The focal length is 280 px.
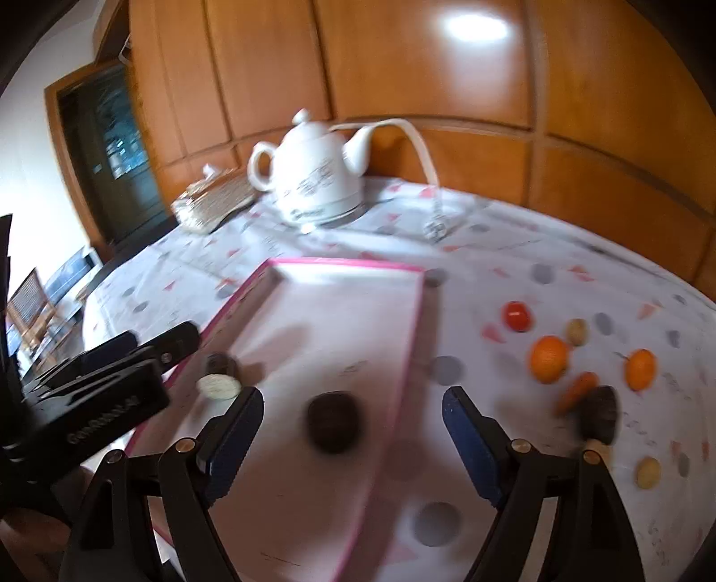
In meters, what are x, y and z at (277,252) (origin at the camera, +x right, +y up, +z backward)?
(-0.107, 0.086, -0.381)

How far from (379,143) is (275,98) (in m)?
0.294

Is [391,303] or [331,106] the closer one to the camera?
[391,303]

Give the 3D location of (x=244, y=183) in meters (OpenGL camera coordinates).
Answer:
(-0.251, 0.302, -0.562)

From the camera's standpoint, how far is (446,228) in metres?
0.354

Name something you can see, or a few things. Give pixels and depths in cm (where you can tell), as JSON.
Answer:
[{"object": "dark round fruit", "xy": [332, 420], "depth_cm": 16.7}, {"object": "red tomato", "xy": [517, 315], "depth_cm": 22.0}, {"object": "tray", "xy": [413, 344]}, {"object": "carrot", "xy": [577, 392], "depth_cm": 16.1}]

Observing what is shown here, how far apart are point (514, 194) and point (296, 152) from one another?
356 mm

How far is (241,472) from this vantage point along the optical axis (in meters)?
0.164

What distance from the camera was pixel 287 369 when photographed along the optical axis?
0.230m

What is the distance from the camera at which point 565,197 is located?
0.308 metres

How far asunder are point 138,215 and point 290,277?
14.276ft

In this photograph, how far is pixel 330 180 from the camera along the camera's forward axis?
0.378 metres

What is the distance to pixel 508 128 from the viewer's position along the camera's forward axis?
0.993 ft

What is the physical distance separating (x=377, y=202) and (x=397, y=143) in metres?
0.120

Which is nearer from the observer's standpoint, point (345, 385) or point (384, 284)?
point (345, 385)

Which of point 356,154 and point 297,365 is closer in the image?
point 297,365

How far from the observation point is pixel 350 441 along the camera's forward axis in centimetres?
16.3

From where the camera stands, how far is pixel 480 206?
1.238 ft
